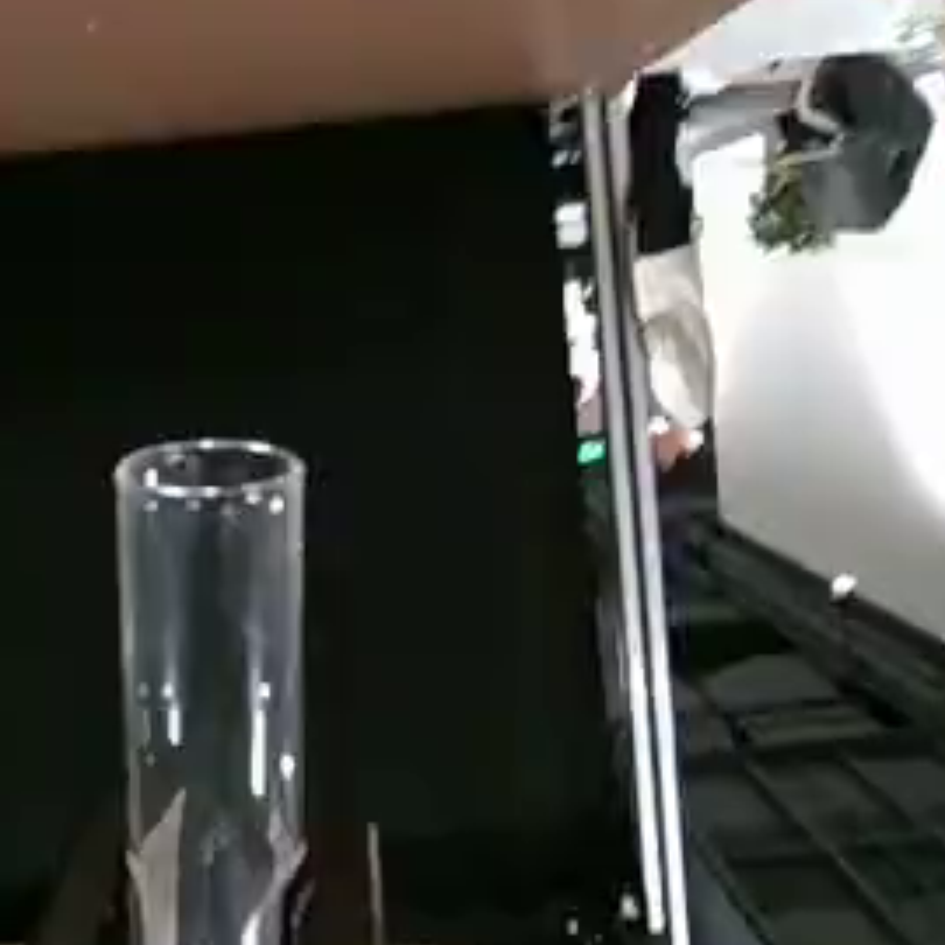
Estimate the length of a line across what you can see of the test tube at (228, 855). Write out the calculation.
Actual size ~ 1.7 cm
Edges: (131, 855), (295, 855)
Apparent size = 295 - 131 = 164 px
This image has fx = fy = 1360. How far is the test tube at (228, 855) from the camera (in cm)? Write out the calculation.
Depth = focal length * actual size / apparent size = 1360 * 1.7 / 164 = 14.1 cm
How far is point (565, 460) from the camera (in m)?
1.340
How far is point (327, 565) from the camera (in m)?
1.350
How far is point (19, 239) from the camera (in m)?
1.314
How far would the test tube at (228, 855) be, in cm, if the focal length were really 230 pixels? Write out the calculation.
Depth = focal length * actual size / apparent size = 230 * 1.7 / 164 = 2.4 cm
